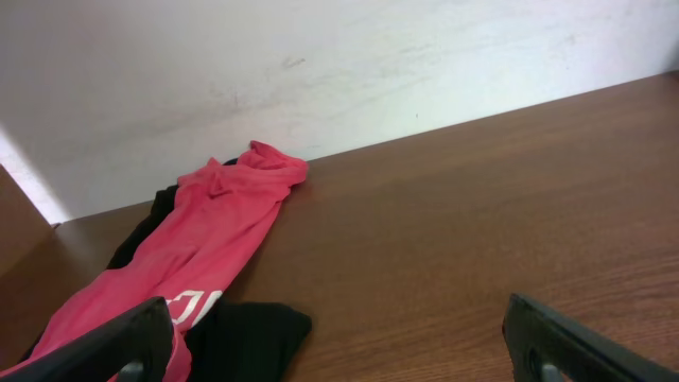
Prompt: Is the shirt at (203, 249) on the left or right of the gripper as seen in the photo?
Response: left

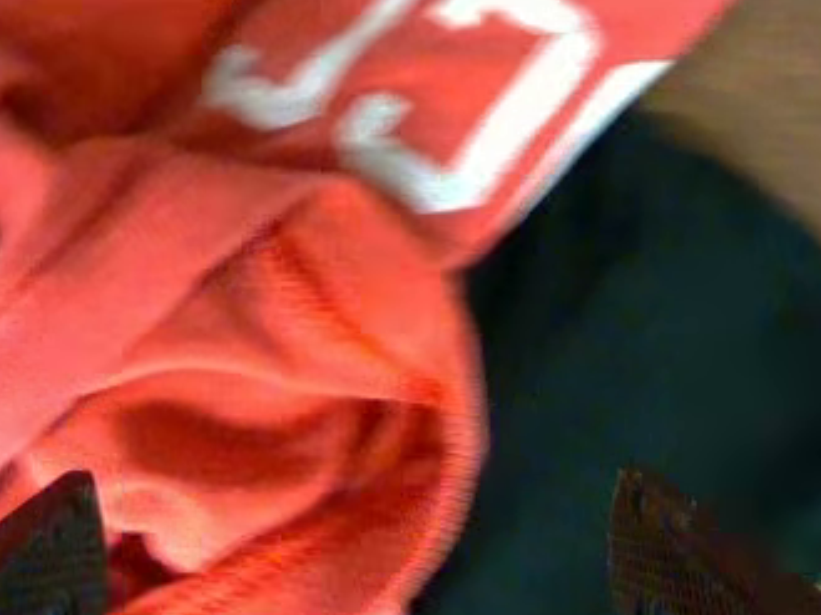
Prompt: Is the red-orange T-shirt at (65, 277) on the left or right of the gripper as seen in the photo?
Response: left

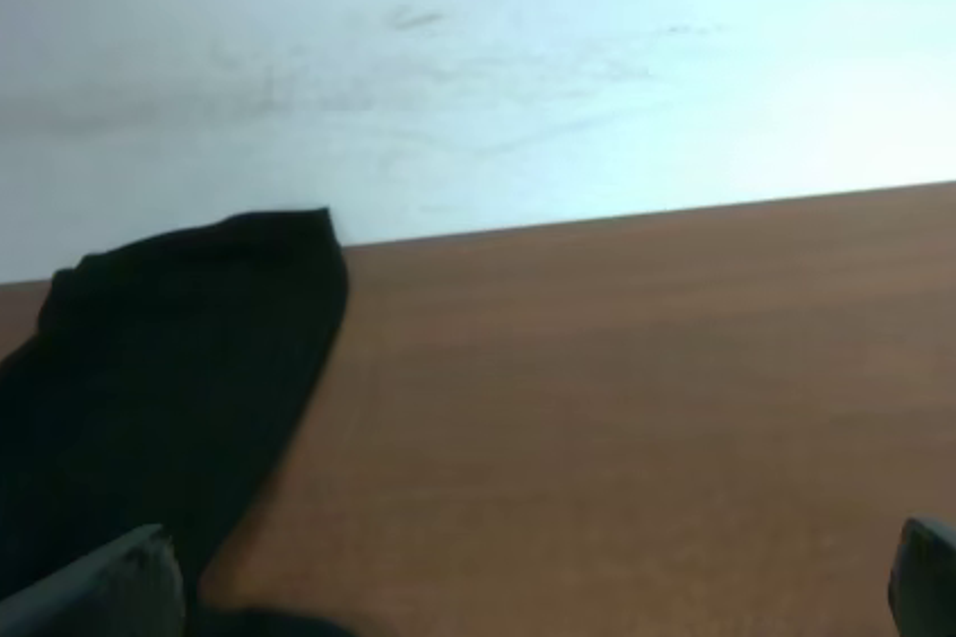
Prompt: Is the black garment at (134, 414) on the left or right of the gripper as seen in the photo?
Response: left

